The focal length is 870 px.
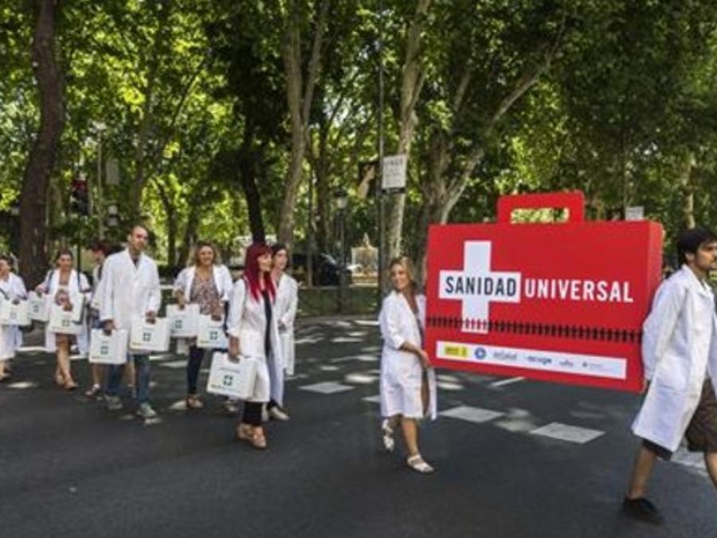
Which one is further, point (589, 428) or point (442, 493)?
point (589, 428)

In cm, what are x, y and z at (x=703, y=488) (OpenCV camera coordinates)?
(239, 152, 604)

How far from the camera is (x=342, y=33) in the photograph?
26503 millimetres

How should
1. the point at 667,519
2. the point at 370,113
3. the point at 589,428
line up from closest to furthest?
the point at 667,519, the point at 589,428, the point at 370,113

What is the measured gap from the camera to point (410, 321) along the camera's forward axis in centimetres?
649

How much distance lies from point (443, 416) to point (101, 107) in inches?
1148

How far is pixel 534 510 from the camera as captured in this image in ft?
18.1

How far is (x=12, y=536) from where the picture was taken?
16.1 feet

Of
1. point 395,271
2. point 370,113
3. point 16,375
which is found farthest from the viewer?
point 370,113

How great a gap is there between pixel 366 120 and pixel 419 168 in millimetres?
3640

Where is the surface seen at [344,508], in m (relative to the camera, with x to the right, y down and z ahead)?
(-0.09, 1.51, 5.51)

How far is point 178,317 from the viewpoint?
372 inches

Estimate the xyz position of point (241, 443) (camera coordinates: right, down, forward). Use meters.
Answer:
(-0.98, 1.47, 7.37)

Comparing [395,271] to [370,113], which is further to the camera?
[370,113]

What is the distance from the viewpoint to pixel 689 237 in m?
5.10

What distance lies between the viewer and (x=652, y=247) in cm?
493

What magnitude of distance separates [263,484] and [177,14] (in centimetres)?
2430

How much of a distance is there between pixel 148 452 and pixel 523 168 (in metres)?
40.2

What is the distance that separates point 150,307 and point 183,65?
80.7ft

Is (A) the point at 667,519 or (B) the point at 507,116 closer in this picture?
(A) the point at 667,519

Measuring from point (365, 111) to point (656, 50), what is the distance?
50.6ft

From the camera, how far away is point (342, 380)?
36.6 ft

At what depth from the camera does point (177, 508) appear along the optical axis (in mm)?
5467
